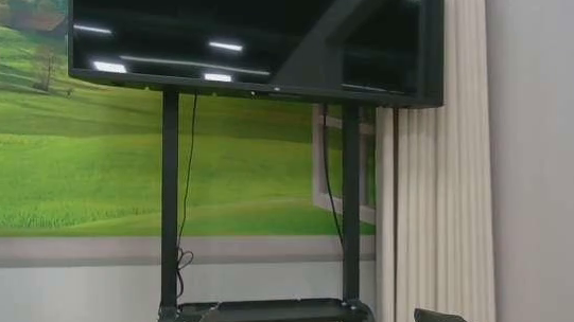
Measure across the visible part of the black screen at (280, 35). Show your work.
Real size: about 94.7 cm
Edges: (68, 35), (442, 35)
Size in pixels = 442 - 68 = 374 px
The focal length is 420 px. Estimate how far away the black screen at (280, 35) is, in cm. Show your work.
Depth = focal length * real size / size in pixels = 420 * 94.7 / 374 = 106.3 cm
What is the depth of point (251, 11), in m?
1.017
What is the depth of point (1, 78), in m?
1.122
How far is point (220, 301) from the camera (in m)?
1.244
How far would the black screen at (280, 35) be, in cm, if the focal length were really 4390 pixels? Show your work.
Depth = focal length * real size / size in pixels = 4390 * 94.7 / 374 = 1111.6 cm
